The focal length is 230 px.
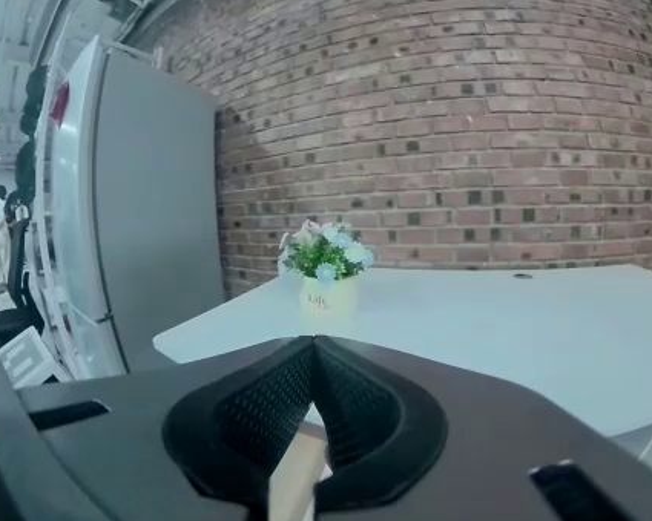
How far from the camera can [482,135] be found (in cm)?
56.2

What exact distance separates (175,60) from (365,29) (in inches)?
43.13

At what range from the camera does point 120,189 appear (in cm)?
51.5

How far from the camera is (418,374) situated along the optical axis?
0.077 m

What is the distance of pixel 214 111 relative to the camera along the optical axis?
2.572 feet

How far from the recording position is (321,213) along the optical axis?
807mm

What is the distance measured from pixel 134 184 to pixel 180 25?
3.978 ft

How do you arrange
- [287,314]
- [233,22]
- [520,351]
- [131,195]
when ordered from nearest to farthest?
1. [520,351]
2. [287,314]
3. [131,195]
4. [233,22]

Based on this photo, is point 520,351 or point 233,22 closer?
point 520,351

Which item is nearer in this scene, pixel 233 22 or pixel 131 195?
pixel 131 195

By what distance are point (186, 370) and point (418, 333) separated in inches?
14.98

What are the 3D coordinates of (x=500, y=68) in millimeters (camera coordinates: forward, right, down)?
(471, 565, -579)

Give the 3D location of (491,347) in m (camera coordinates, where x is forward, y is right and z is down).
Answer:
(0.310, 0.250, 0.140)

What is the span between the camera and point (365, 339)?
1.245 ft

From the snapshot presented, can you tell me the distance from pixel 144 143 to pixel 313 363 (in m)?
0.824

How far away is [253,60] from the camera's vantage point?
729mm

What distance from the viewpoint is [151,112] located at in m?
0.541

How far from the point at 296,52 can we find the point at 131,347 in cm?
118.8

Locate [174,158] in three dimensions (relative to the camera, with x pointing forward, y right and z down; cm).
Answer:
(66.6, -53.3, -33.8)

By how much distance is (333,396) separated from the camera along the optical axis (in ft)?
0.314

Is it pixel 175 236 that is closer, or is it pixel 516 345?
pixel 516 345

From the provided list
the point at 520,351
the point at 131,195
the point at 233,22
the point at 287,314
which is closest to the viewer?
the point at 520,351

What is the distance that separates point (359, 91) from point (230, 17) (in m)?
0.833
